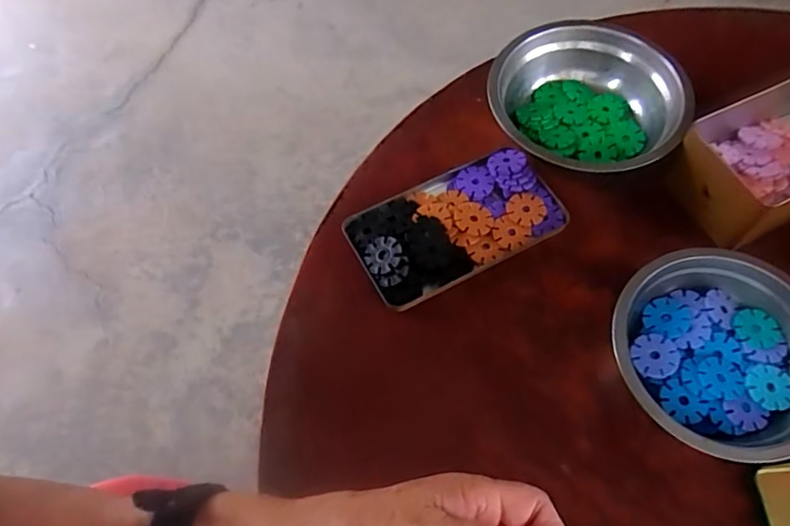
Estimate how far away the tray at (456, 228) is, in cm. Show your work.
Edges: (364, 270), (543, 181)
Real span ≈ 16.3 cm
Span in the image = √((543 - 364)² + (270 - 181)²) = 200 px
Focal length ≈ 510 px
Distance = focal length × real span / span in the image = 510 × 16.3 / 200 = 41.6 cm
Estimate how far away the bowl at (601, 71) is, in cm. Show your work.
Edges: (487, 96), (695, 97)
Real span ≈ 18.0 cm
Span in the image = √((695 - 487)² + (97 - 96)²) = 208 px
Distance = focal length × real span / span in the image = 510 × 18.0 / 208 = 44.1 cm
